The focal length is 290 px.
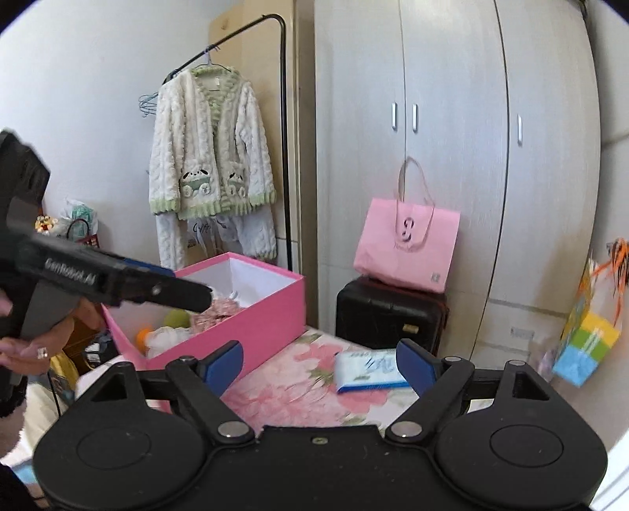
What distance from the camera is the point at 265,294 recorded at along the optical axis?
21.41 inches

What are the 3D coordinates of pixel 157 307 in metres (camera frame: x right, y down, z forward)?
(-0.288, 0.054, 0.471)

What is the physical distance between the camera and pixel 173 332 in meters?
0.414

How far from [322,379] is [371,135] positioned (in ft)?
2.787

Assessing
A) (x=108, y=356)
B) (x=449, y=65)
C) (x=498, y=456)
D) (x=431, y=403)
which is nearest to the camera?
(x=498, y=456)

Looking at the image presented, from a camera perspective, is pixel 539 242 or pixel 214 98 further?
pixel 214 98

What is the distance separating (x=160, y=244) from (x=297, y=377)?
0.963m

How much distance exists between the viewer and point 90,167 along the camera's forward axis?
43.43 inches

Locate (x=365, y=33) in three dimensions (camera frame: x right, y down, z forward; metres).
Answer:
(0.172, -0.880, 0.773)

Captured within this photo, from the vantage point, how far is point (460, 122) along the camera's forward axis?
76.0cm

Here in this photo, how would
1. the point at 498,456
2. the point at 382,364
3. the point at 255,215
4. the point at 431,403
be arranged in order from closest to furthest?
the point at 498,456
the point at 431,403
the point at 382,364
the point at 255,215

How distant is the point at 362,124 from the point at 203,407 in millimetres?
1057

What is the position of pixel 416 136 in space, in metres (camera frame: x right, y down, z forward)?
(0.327, -0.465, 0.854)

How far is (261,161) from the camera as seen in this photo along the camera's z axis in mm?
1176

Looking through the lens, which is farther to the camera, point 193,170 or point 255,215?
point 255,215

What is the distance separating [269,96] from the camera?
1.177 m

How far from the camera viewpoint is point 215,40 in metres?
1.250

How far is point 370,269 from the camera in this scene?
3.109ft

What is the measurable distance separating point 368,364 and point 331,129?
89.6 centimetres

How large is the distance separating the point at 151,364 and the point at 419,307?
759 mm

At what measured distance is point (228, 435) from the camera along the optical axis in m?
0.052

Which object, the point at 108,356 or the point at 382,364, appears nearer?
the point at 382,364

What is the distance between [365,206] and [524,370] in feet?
3.337
